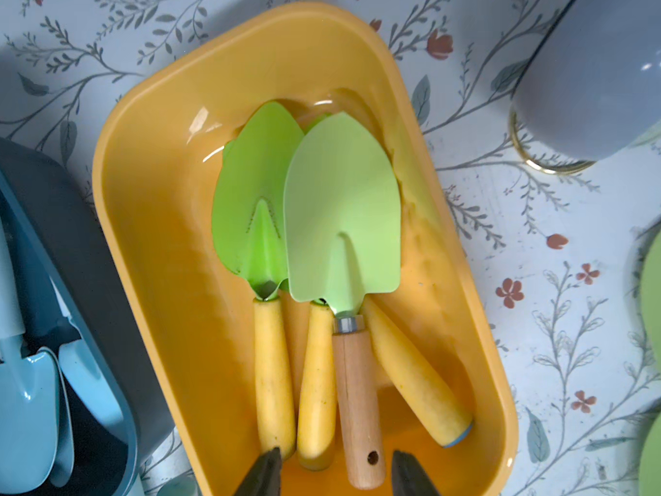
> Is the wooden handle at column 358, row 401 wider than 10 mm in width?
Yes.
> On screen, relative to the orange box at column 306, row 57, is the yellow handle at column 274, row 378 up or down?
Down.
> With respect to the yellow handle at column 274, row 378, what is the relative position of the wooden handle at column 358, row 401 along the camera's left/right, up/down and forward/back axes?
50 mm right, 6 mm down, 20 mm back.
